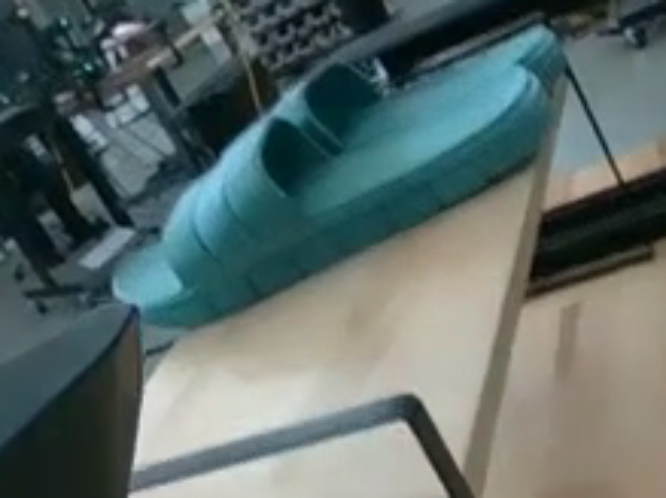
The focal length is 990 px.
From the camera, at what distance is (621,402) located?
1.771 feet

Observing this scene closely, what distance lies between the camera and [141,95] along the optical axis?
4.972 meters

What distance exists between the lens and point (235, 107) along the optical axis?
4771mm

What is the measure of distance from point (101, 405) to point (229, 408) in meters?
0.324

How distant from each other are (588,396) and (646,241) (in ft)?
0.544

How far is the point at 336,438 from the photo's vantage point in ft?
0.996

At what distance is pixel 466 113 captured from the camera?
502 millimetres

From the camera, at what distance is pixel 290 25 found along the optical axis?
5.691 m

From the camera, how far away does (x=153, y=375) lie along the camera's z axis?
1.601 ft

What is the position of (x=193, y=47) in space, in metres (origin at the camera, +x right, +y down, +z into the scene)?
(-0.740, -1.070, 5.132)

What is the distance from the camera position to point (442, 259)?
17.01 inches

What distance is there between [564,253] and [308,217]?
0.281 metres

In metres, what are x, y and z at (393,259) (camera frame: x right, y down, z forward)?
(0.028, 0.004, 0.461)

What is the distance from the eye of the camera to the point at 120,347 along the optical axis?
9.7 cm

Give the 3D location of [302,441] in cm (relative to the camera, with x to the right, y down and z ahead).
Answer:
(-0.9, 5.4, 28.6)

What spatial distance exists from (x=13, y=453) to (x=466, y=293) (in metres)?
0.328

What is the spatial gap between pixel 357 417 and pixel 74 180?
4.742m

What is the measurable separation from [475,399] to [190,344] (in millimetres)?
217
